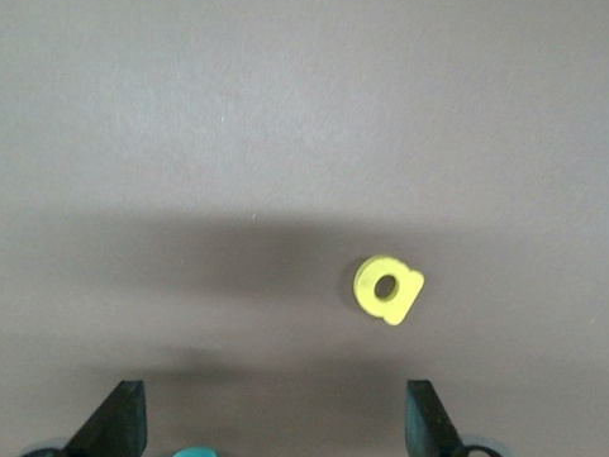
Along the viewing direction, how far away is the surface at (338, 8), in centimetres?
19.6cm

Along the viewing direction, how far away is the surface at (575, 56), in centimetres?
20.6cm

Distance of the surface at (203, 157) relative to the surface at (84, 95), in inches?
2.0in

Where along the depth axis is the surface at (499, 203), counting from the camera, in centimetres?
21.0cm

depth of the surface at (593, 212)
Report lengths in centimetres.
21.4cm

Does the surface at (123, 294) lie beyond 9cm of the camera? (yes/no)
Yes

